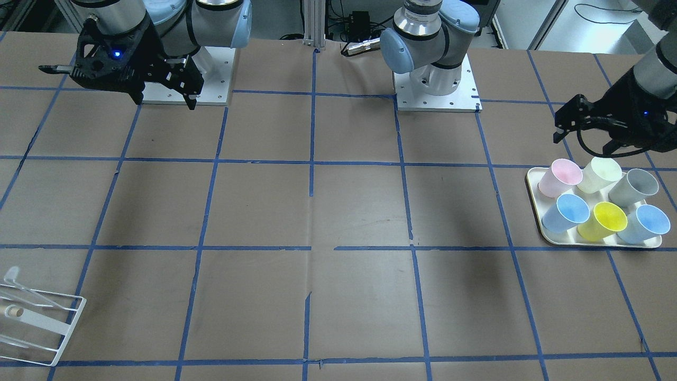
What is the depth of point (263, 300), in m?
0.789
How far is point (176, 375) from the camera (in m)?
0.711
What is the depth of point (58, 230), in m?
0.844
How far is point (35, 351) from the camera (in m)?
0.714
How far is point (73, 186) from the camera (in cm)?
90.2
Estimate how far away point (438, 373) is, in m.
0.734
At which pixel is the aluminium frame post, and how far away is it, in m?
(313, 10), 1.089 m
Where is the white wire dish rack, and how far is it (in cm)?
(19, 314), 59.7 cm
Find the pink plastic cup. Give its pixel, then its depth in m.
(563, 173), 0.936 m
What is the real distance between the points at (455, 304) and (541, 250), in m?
0.261
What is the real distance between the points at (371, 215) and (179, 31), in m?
0.662
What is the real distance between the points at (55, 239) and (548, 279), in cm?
112.4
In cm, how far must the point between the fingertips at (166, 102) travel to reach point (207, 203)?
32.4
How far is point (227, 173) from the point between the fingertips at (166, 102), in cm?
32.9
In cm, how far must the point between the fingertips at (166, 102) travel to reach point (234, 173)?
33.3
